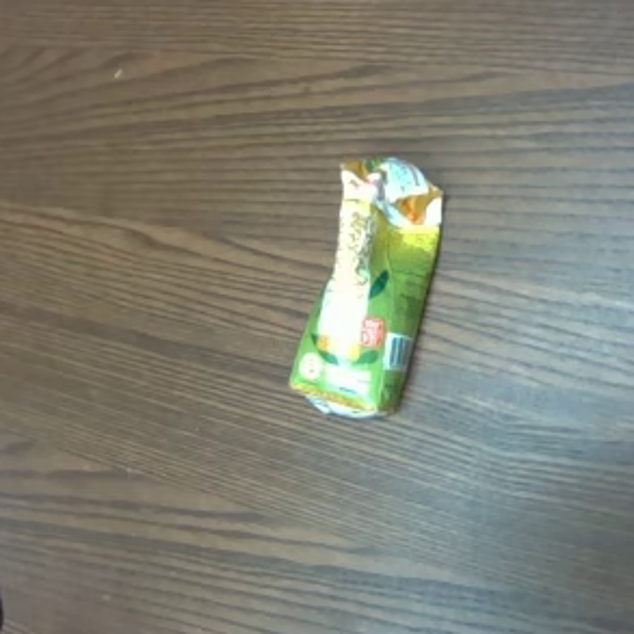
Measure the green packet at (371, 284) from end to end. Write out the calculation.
Real size: about 14.1 cm
Edge pixels: (339, 413), (402, 161)
Size in the image = sqrt((402 - 339)^2 + (413 - 161)^2) = 260 px
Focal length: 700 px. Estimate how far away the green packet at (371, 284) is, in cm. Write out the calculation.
Depth = focal length * real size / size in the image = 700 * 14.1 / 260 = 38.0 cm
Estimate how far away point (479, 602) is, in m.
0.38
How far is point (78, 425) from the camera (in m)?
0.48
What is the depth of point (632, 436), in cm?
36.2
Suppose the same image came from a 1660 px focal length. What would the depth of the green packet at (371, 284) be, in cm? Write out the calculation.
Depth = focal length * real size / size in the image = 1660 * 14.1 / 260 = 90.0 cm
